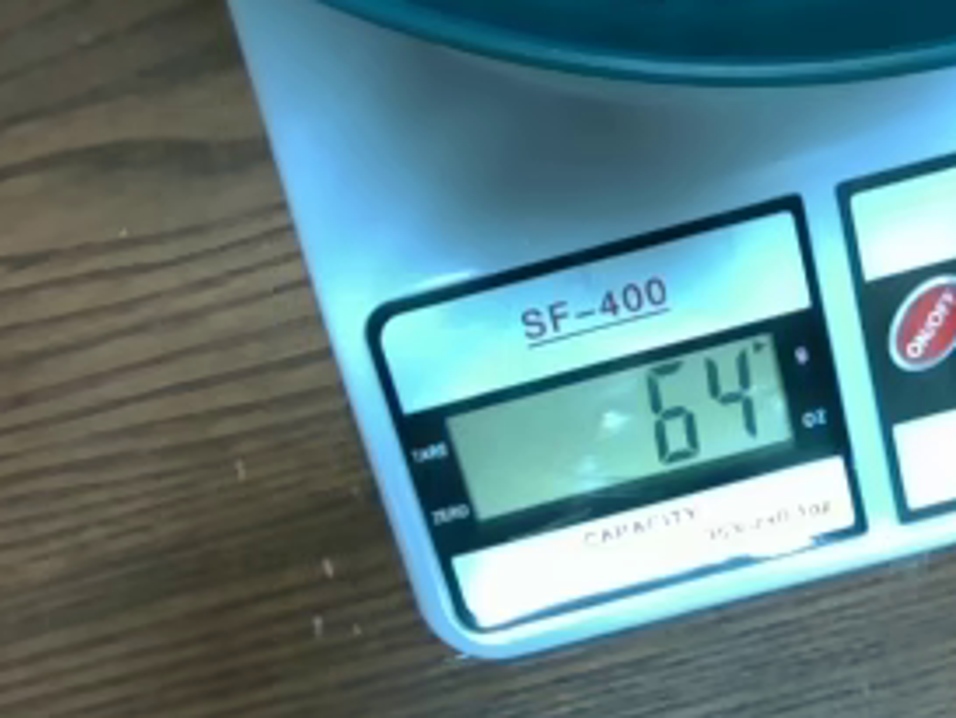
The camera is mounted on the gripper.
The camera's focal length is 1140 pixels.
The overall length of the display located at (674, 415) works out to 5.2cm.
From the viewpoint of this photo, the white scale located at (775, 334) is 17.6cm away.
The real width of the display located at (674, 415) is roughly 1.8cm.
